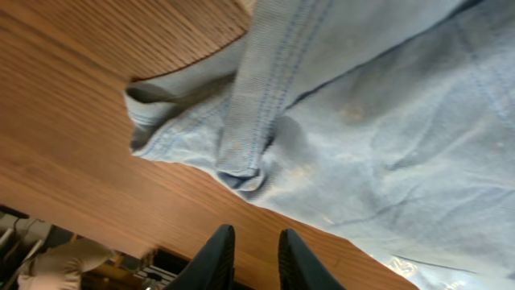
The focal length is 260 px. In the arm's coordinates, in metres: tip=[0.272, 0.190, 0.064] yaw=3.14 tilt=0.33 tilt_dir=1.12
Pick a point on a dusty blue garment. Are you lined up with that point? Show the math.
Dusty blue garment: pixel (342, 116)
Going straight down, the gripper lands at: (271, 146)
Gap right in the image ~ 0.031 m
Gap up in the image ~ 0.019 m
Image right, in the arm's axes = (cos(yaw), sin(yaw)) = (cos(3.14), sin(3.14)) = (-1.000, 0.002)
Image up, in the arm's axes = (-sin(yaw), cos(yaw)) = (-0.002, -1.000)
Move = gap right * image right + gap up * image up = 0.031 * (-1.000, 0.002) + 0.019 * (-0.002, -1.000) = (-0.031, -0.019) m
Target = tip + move = (0.272, 0.190) + (-0.031, -0.019) = (0.241, 0.171) m
Length of the move = sqrt((-0.031)**2 + (-0.019)**2) = 0.036 m
Lined up (within 0.02 m)? 0.036 >= 0.02, so no
